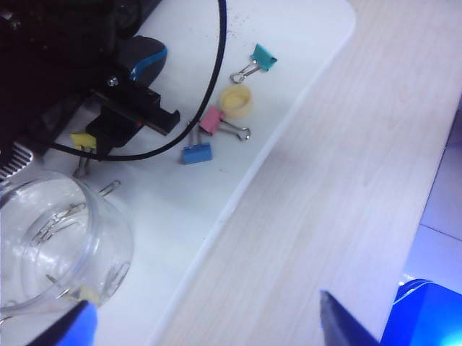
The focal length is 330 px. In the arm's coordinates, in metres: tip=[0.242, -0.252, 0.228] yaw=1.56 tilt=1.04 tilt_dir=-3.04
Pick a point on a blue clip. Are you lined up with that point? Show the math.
Blue clip: at (199, 153)
Going straight down, the gripper lands at: (264, 340)
Gap right in the image ≈ -0.055 m
Gap up in the image ≈ 0.151 m
Image right, in the arm's axes = (cos(yaw), sin(yaw)) = (cos(1.56), sin(1.56)) = (0.011, 1.000)
Image up, in the arm's axes = (-sin(yaw), cos(yaw)) = (-1.000, 0.011)
Move = gap right × image right + gap up × image up = -0.055 × (0.011, 1.000) + 0.151 × (-1.000, 0.011) = (-0.152, -0.053) m
New position = tip + move = (0.242, -0.252) + (-0.152, -0.053) = (0.090, -0.305) m
Length of the move = √((-0.152)² + (-0.053)²) = 0.161 m
Lined up (within 0.02 m)? 0.161 ≥ 0.02, so no
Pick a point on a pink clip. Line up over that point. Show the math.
Pink clip: at (209, 124)
Going straight down, the gripper lands at: (264, 340)
Gap right in the image ≈ -0.047 m
Gap up in the image ≈ 0.184 m
Image right, in the arm's axes = (cos(yaw), sin(yaw)) = (cos(1.56), sin(1.56)) = (0.011, 1.000)
Image up, in the arm's axes = (-sin(yaw), cos(yaw)) = (-1.000, 0.011)
Move = gap right × image right + gap up × image up = -0.047 × (0.011, 1.000) + 0.184 × (-1.000, 0.011) = (-0.185, -0.045) m
New position = tip + move = (0.242, -0.252) + (-0.185, -0.045) = (0.057, -0.297) m
Length of the move = √((-0.185)² + (-0.045)²) = 0.190 m
Lined up already (within 0.02 m)? 0.190 ≥ 0.02, so no
